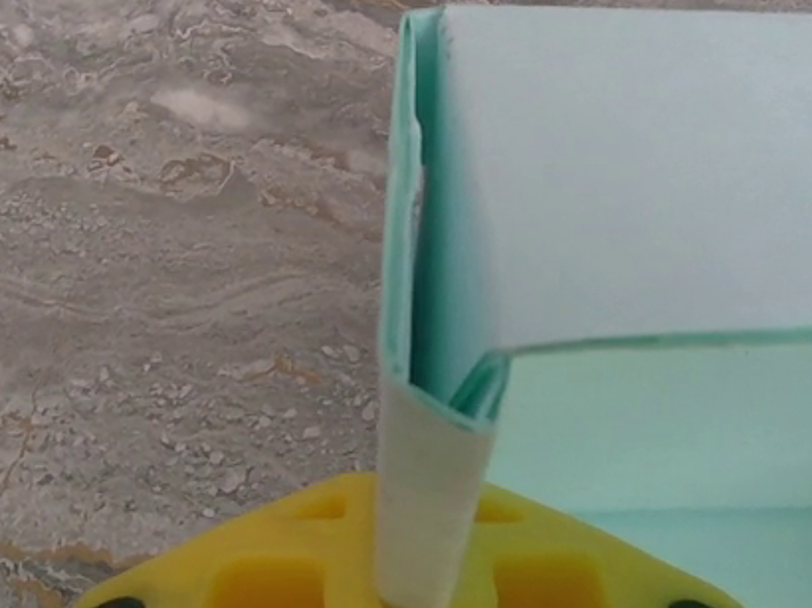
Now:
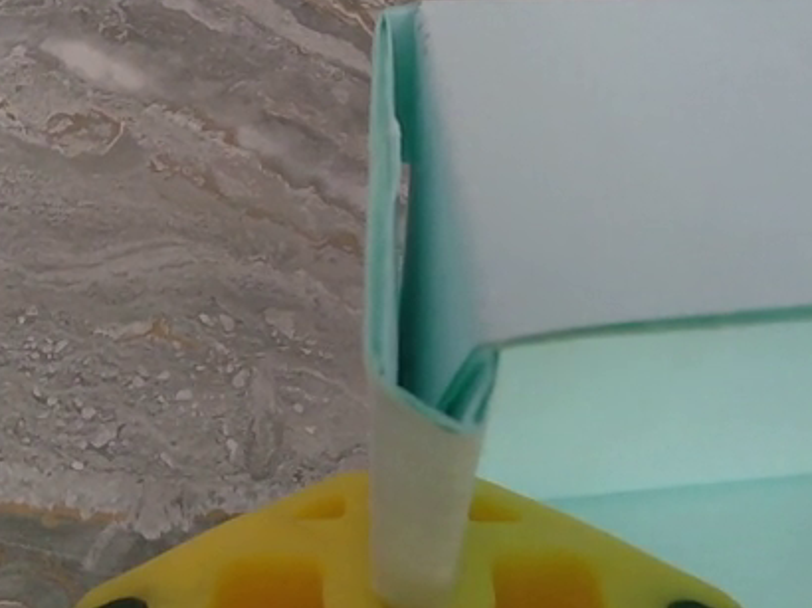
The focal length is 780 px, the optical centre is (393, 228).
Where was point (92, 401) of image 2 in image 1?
[219, 444]
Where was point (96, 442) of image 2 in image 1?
[225, 487]
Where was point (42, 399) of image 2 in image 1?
[170, 445]
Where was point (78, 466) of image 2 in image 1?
[209, 513]
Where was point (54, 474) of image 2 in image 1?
[186, 522]
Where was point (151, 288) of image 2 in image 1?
[271, 323]
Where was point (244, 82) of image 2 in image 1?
[350, 105]
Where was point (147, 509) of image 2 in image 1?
hidden
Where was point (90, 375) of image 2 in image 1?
[215, 418]
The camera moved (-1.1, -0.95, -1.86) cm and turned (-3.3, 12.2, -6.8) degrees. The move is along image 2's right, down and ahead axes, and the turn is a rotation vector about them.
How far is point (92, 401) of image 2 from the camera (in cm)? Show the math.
In image 1: (219, 444)
Lens distortion: small
Corrected for the turn = (219, 444) rotated by (3.3, -12.2, 6.8) degrees = (13, 377)
Parallax in x = 13 - 92 = -79 px
Pixels from centre = 13 - 393 = -380 px
Depth = (focal length * move right - pixels from centre * move ahead) / parallax = (780 * (-1.1) - (-380) * (-1.86)) / (-79) = (-858 - 706.8) / (-79) = -1564.8 / (-79) = 19.8 cm
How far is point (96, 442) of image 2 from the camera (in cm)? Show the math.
In image 1: (225, 487)
Lens distortion: small
Corrected for the turn = (225, 487) rotated by (3.3, -12.2, 6.8) degrees = (15, 423)
Parallax in x = 15 - 96 = -81 px
Pixels from centre = 15 - 393 = -378 px
Depth = (focal length * move right - pixels from centre * move ahead) / parallax = (780 * (-1.1) - (-378) * (-1.86)) / (-81) = (-858 - 703.08) / (-81) = -1561.08 / (-81) = 19.3 cm
